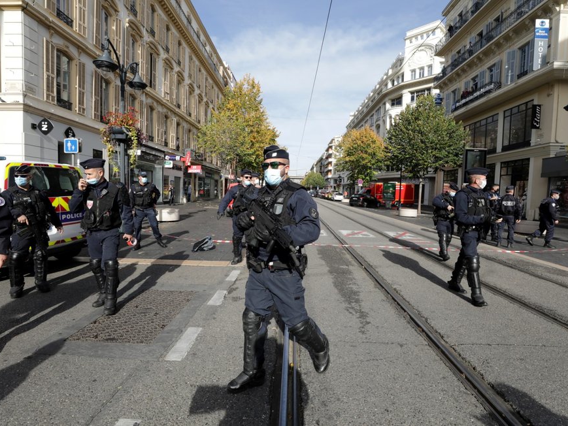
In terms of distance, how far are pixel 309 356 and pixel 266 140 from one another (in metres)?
32.4

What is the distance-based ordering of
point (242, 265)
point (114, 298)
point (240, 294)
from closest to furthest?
point (114, 298) < point (240, 294) < point (242, 265)

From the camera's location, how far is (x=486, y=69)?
25.8 m

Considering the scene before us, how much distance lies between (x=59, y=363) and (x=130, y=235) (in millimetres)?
2026

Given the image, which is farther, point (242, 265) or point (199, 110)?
point (199, 110)

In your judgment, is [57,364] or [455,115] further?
[455,115]

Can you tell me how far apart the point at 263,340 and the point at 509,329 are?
2.93m

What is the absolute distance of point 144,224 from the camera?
45.6 ft

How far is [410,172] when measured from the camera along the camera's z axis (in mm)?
25071

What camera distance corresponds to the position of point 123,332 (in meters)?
3.68

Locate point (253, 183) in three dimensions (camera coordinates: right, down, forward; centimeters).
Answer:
(-73, -69, 818)

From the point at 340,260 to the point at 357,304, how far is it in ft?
10.3

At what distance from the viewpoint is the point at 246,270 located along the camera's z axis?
664 cm

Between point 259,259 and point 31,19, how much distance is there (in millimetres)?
16539

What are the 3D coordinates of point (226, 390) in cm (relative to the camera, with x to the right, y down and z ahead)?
(-44, 135, 262)

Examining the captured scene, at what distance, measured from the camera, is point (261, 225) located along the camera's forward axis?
8.74 ft

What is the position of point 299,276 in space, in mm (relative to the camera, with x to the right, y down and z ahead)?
(122, 520, 2812)

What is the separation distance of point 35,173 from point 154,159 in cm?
1933

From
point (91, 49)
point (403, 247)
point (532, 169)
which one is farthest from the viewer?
point (532, 169)

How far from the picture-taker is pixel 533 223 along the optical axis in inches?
500

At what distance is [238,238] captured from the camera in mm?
7596

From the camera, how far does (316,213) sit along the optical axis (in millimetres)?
2808

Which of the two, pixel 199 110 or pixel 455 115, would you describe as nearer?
pixel 455 115
